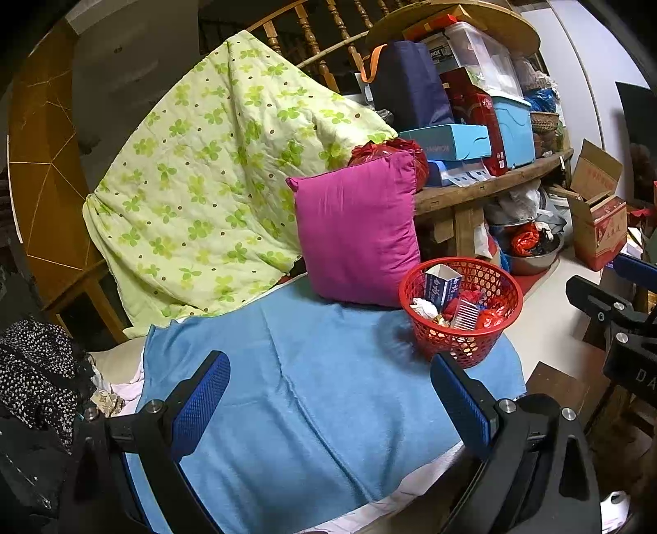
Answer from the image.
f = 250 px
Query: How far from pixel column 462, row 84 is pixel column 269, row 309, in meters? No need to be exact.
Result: Straight line: 1.04 m.
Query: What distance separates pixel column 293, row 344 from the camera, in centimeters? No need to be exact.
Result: 62 cm, roughly.
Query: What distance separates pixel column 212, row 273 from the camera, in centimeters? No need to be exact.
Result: Approximately 104 cm.
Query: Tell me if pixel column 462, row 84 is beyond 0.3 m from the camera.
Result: Yep.
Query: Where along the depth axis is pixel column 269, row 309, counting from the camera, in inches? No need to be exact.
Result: Roughly 33 in from the viewpoint.
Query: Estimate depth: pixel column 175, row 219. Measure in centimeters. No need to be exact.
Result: The depth is 100 cm.
